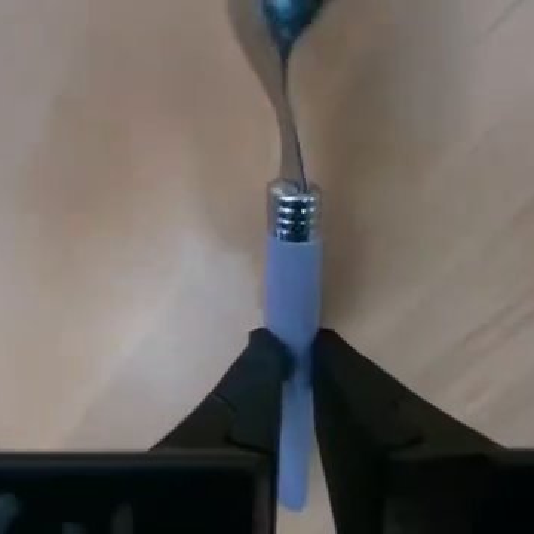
**How should the jaws travel relative to themselves to get to the spoon at 292,258? No need to be exact.**
left: 0 centimetres / up: 3 centimetres / back: 1 centimetre

